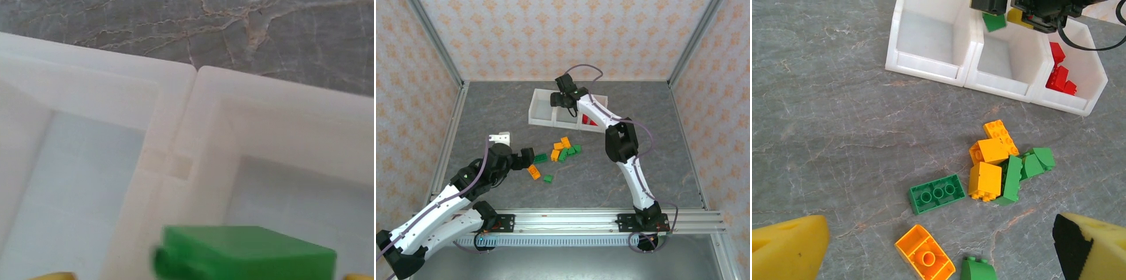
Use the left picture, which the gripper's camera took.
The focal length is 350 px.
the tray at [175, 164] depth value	11 centimeters.
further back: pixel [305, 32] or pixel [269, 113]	Pixel [305, 32].
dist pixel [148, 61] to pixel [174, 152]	4 centimeters.
